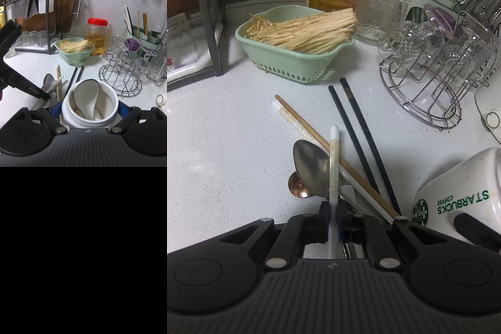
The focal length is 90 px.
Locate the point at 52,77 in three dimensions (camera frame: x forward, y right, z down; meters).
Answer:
(0.277, -0.094, -0.018)

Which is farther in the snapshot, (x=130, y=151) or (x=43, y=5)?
(x=43, y=5)

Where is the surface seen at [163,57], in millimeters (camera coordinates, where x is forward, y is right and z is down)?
(246, 290, -93)

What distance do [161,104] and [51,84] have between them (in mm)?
354

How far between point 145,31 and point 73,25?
1.217 ft

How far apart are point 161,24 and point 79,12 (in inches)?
17.21

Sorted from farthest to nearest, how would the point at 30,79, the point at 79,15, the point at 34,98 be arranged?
the point at 79,15, the point at 30,79, the point at 34,98

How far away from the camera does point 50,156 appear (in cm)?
3.5

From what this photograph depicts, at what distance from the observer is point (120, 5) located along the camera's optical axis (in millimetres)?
307

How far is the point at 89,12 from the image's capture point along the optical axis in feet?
1.237

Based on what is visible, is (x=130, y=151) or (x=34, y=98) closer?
(x=130, y=151)

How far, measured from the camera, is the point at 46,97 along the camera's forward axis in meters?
0.224

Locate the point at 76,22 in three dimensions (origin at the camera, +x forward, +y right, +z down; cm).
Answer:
(43.0, -4.2, -32.3)

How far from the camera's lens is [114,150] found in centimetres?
3.8

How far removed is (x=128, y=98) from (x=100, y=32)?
0.951 ft

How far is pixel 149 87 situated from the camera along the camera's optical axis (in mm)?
316

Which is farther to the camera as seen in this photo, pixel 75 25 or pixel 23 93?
pixel 75 25

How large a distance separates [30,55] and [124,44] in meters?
0.423

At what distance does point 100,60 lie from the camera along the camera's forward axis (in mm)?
405

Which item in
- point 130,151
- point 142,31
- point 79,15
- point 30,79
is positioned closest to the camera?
point 130,151

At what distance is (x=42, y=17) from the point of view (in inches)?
14.49

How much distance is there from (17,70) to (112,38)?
415 mm

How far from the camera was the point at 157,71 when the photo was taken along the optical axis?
28.9cm
